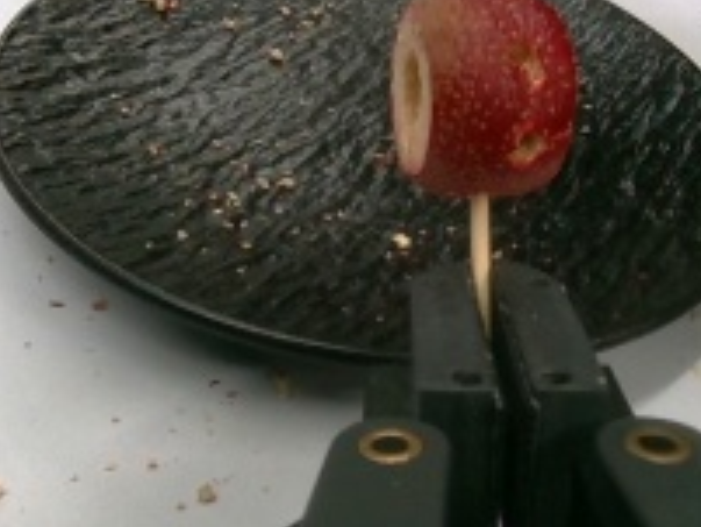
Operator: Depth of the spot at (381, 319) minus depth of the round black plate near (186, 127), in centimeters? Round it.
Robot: -5 centimetres.
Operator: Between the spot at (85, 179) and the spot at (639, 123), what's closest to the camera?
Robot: The spot at (85, 179).
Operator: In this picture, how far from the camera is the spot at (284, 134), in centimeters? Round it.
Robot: 21 centimetres.
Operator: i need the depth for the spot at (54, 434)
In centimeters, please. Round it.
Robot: 15 centimetres.
